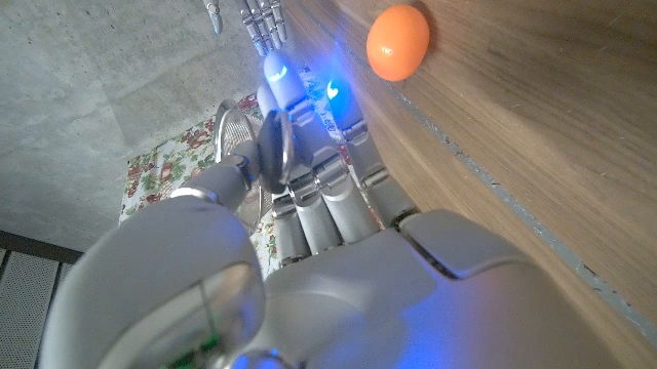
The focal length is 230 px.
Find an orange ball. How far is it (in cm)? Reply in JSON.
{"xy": [398, 41], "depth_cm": 25.8}
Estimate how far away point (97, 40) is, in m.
0.742
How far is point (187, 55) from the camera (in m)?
0.868
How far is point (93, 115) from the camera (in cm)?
86.7
